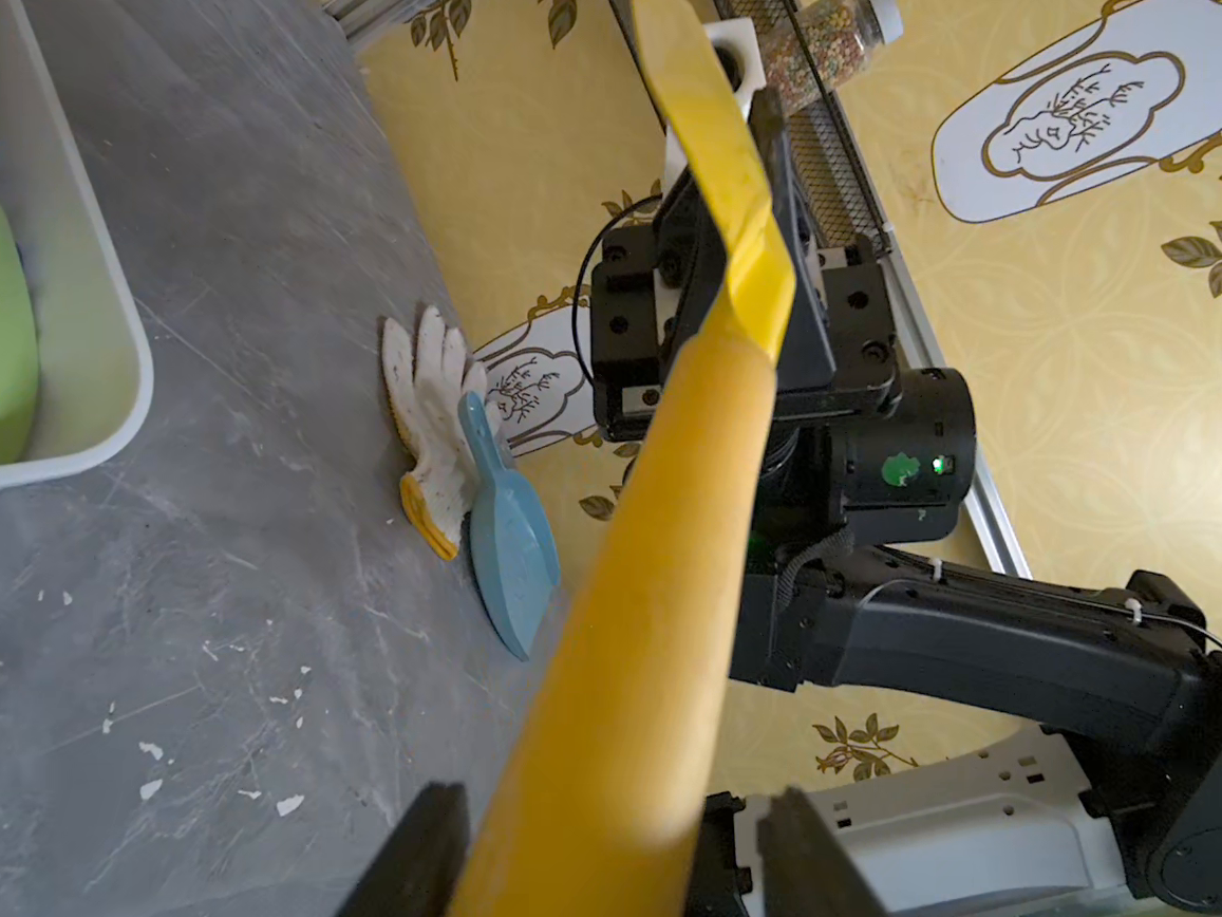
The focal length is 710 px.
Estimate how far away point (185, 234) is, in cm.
41.4
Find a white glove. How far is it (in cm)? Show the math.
Location: (431, 373)
Edge pixels: (426, 309), (460, 545)
Span in the image = √((460 − 426)² + (545 − 309)²) = 238 px
Physical span ≈ 20.9 cm
Depth = focal length × physical span ÷ span in the image = 710 × 20.9 ÷ 238 = 62.3 cm
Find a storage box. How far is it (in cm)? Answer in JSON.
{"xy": [99, 404], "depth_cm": 27.1}
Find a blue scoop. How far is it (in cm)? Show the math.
Location: (515, 562)
Edge pixels: (467, 394), (536, 634)
Span in the image = √((536 − 467)² + (634 − 394)²) = 250 px
Physical span ≈ 20.3 cm
Depth = focal length × physical span ÷ span in the image = 710 × 20.3 ÷ 250 = 57.7 cm
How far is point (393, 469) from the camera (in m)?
0.517
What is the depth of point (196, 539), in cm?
34.4
